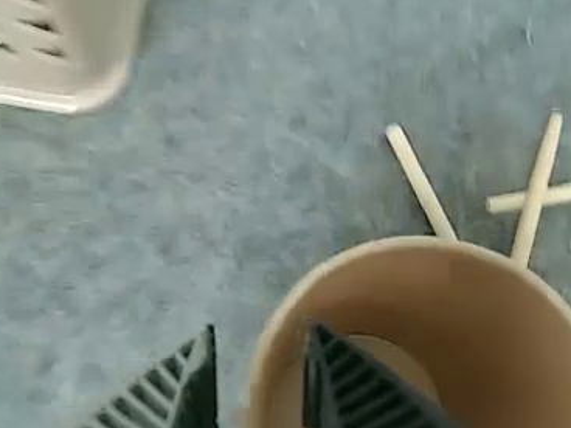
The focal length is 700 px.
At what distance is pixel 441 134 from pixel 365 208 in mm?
40

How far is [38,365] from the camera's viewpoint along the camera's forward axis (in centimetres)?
22.1

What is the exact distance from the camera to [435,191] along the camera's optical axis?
0.243 meters

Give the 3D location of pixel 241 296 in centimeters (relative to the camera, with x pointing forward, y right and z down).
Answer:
(22.9, -1.5, 2.7)

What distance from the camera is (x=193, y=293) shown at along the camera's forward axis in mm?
229

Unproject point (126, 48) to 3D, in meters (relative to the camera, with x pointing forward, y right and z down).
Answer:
(0.246, -0.055, -0.057)

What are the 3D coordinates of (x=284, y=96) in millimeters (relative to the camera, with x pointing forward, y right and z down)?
(252, 0, -42)

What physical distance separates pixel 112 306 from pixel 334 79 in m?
0.111

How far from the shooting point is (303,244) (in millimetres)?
235

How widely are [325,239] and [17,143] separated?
0.110 meters

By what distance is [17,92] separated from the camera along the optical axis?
0.243m

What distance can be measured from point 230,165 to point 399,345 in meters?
0.085

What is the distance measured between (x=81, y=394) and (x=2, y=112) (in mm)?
102

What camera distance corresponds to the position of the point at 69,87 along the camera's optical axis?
23.8 centimetres

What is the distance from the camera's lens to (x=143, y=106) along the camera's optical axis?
0.249 m

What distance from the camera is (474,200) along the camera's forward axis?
0.795 feet

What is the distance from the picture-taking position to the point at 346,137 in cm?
24.8

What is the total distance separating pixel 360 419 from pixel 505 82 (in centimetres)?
18.6
